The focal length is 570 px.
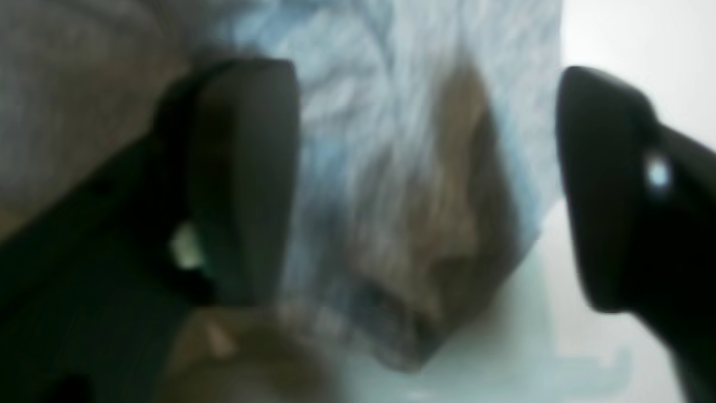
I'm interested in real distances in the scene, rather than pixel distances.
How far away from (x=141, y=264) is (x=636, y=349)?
147 millimetres

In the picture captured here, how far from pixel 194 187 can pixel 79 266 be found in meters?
0.02

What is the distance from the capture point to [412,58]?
14.7cm

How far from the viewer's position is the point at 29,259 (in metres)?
0.07

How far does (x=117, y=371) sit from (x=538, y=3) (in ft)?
0.41

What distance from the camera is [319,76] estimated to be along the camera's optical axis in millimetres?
142

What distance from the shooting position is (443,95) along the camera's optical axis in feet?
0.49

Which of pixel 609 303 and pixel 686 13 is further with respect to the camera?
pixel 686 13

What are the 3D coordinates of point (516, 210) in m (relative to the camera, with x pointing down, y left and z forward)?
(0.003, -0.045, 0.158)

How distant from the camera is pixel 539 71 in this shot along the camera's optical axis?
0.488 ft

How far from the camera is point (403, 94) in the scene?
15.0cm

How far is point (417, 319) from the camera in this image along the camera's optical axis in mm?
166

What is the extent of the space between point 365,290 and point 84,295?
0.318 ft

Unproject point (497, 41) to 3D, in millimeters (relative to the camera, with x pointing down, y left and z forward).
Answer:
(-43, -37, 147)

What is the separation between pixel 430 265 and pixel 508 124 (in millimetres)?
45

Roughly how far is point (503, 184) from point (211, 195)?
94mm

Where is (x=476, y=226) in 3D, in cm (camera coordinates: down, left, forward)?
(0.7, -3.4, 15.9)

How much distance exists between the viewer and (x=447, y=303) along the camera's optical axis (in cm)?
16.6

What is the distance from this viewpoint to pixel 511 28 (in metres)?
0.15

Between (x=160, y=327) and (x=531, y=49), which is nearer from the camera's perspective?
(x=160, y=327)
